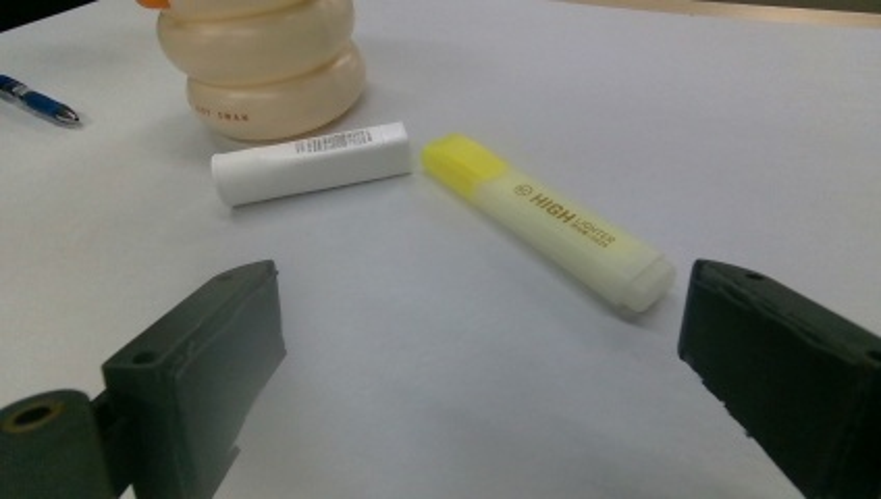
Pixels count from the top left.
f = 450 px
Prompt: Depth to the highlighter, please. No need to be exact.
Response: 0.17 meters

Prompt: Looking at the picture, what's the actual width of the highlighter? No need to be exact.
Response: 0.02 meters

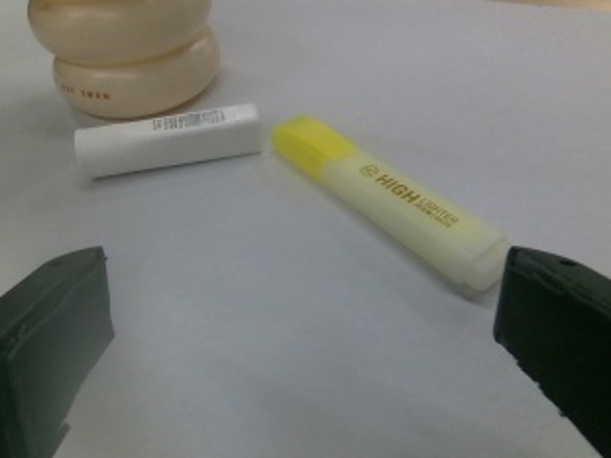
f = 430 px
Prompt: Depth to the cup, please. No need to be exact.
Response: 0.22 meters

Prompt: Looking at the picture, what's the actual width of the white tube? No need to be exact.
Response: 0.02 meters

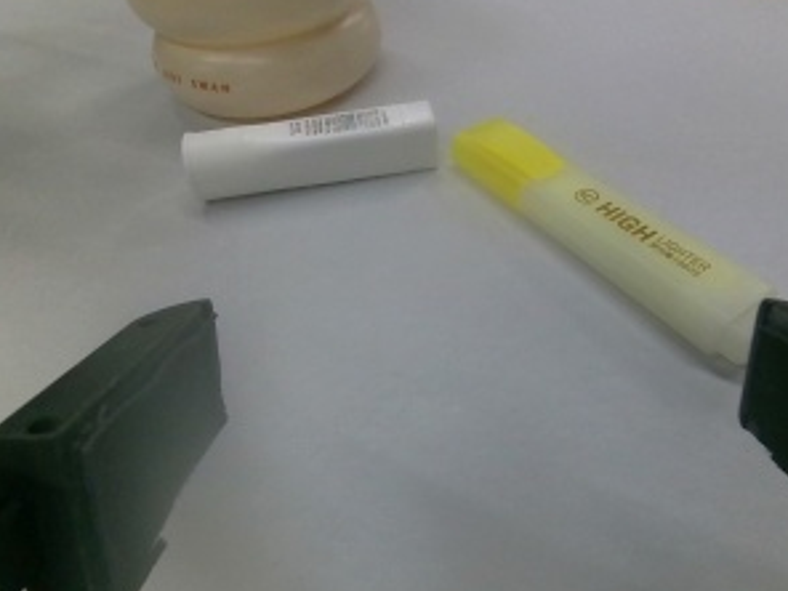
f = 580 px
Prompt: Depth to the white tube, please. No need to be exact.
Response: 0.20 meters

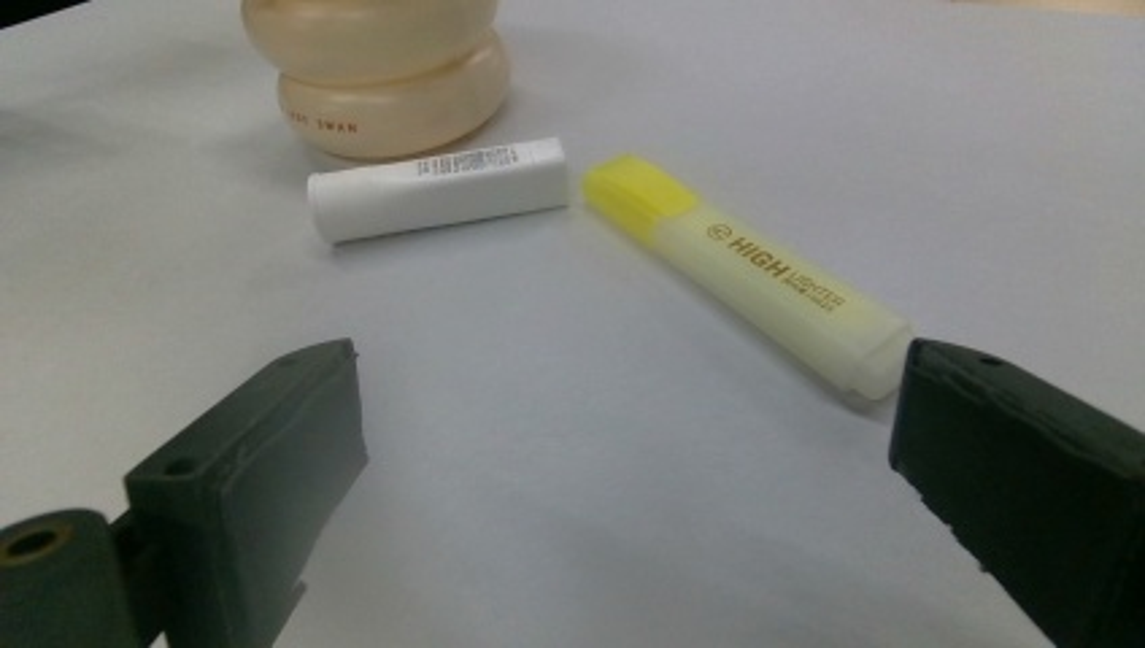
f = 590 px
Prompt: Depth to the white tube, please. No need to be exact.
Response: 0.20 meters

